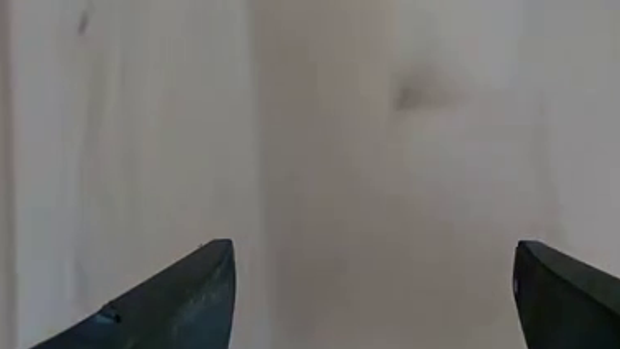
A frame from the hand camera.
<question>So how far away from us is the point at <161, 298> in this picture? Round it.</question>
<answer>Approximately 8 cm</answer>
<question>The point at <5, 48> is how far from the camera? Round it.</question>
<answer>Approximately 21 cm</answer>
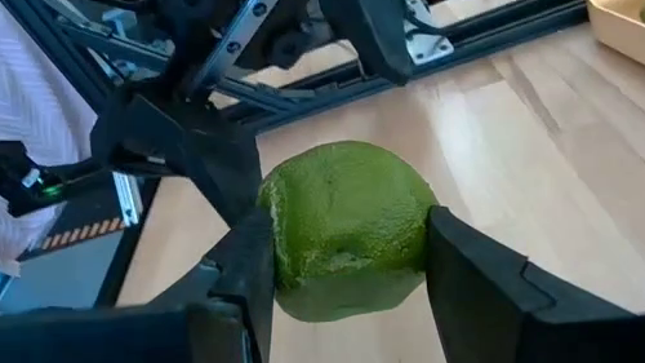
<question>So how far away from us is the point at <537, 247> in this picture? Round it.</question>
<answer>Approximately 33 cm</answer>
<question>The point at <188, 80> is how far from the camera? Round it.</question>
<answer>Approximately 19 cm</answer>
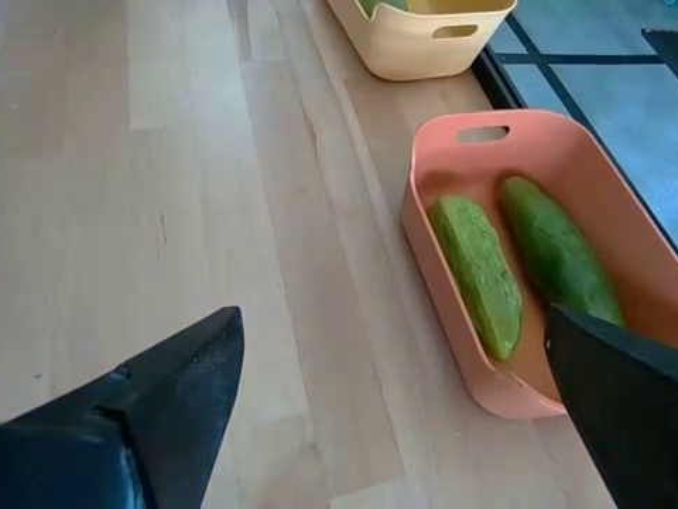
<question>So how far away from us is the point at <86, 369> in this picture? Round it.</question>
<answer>Approximately 26 cm</answer>
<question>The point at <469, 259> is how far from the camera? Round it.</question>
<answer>Approximately 30 cm</answer>
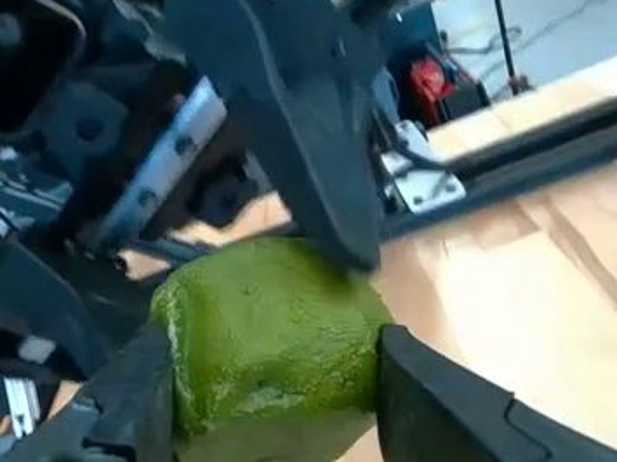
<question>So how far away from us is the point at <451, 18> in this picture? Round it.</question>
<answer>Approximately 328 cm</answer>
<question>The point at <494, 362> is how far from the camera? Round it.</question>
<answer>Approximately 40 cm</answer>
